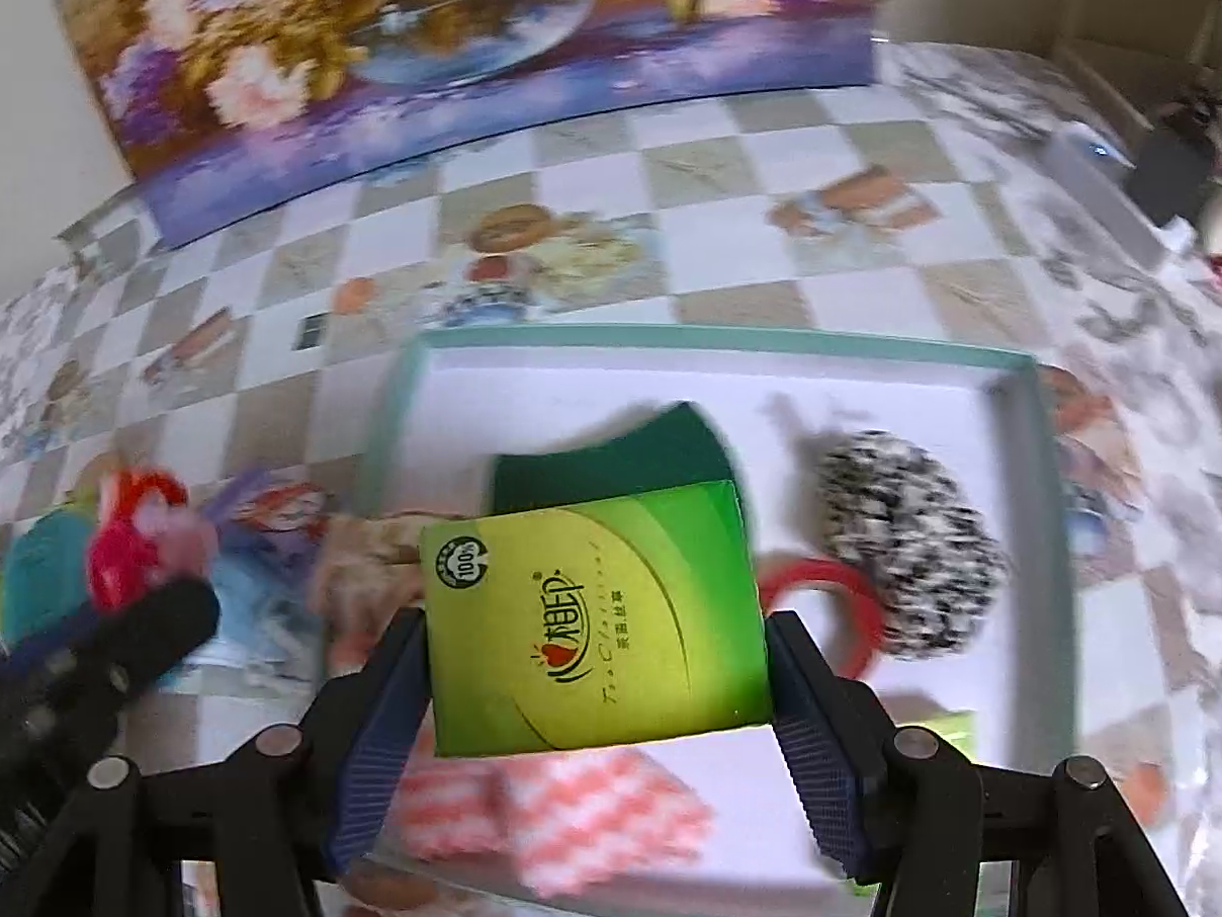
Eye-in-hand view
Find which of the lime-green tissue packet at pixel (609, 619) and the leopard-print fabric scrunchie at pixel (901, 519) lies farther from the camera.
As for the lime-green tissue packet at pixel (609, 619) and the leopard-print fabric scrunchie at pixel (901, 519), the farther away is the leopard-print fabric scrunchie.
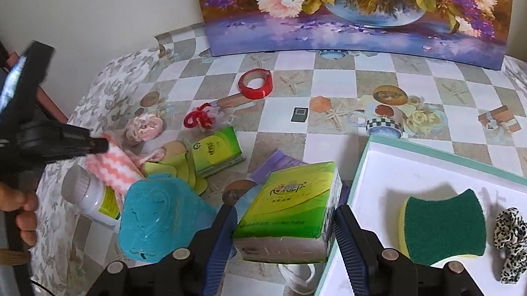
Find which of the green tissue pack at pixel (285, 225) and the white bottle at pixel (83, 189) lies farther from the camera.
As for the green tissue pack at pixel (285, 225) and the white bottle at pixel (83, 189), the farther away is the white bottle.
